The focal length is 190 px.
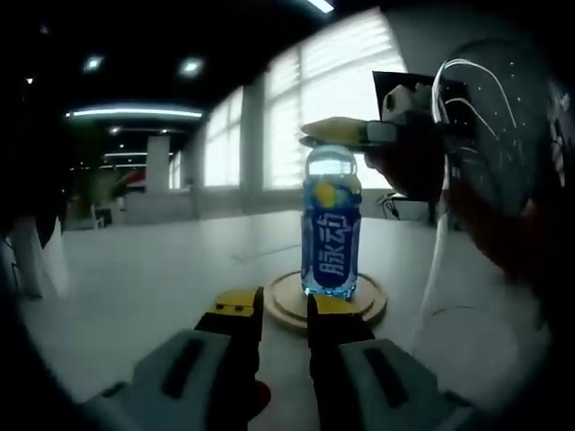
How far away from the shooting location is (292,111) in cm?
198.2

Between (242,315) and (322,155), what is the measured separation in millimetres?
165

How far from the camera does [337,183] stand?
0.188 metres

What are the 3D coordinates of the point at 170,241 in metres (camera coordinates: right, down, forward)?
(-0.410, 0.110, 0.536)

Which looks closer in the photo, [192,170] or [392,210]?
[392,210]

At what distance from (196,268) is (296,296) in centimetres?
23.7

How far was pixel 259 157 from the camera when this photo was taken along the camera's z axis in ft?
7.997

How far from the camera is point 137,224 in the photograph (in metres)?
0.728

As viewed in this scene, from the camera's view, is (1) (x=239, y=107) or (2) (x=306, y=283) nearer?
(2) (x=306, y=283)

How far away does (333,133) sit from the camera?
18.1 centimetres

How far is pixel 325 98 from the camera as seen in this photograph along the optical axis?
5.420 feet

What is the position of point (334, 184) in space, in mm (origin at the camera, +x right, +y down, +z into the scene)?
(42, -24, 188)

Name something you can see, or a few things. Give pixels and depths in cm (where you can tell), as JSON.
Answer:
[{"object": "round light wooden coaster", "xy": [286, 303], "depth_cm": 21.1}, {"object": "pale white counter", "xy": [135, 278]}, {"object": "bright windows", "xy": [314, 108]}]

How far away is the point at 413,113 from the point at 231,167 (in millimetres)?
3102

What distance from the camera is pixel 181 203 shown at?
909 millimetres

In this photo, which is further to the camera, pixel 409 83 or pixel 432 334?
pixel 409 83

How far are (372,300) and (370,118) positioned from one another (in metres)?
1.538

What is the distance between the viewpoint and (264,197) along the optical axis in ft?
7.796
